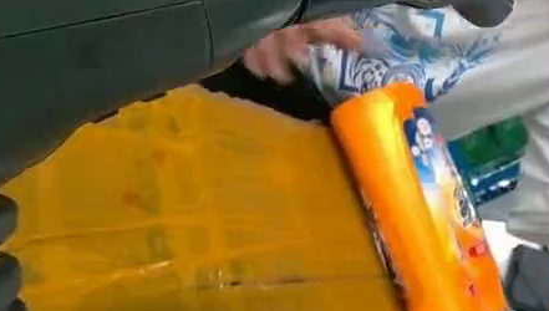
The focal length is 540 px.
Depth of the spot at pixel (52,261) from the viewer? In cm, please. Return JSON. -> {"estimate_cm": 23.8}
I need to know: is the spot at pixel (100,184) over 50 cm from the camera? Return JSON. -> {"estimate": false}
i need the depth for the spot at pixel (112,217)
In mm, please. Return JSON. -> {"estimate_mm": 267}
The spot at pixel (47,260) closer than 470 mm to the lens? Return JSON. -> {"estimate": true}
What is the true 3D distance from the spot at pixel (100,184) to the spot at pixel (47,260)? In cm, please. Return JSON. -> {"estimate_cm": 4.6}
